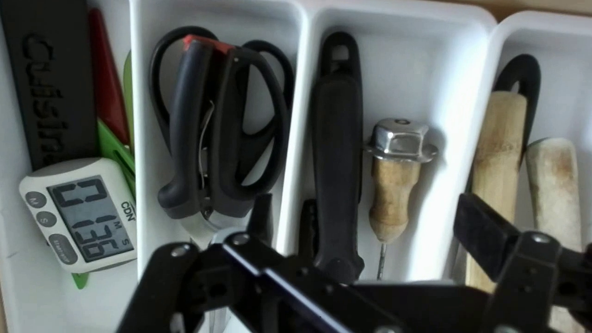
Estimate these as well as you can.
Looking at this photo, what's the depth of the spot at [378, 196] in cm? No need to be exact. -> 22 cm, roughly.
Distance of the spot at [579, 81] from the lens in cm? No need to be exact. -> I'd say 20 cm.
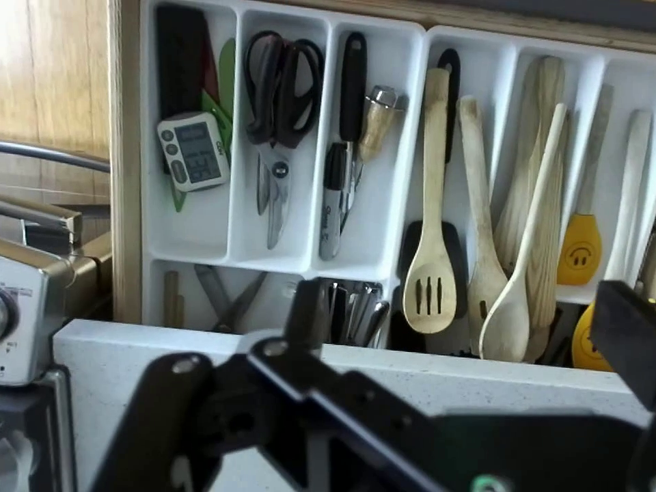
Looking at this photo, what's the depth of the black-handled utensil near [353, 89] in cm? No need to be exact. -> 53 cm, roughly.
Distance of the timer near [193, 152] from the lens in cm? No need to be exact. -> I'd say 56 cm.
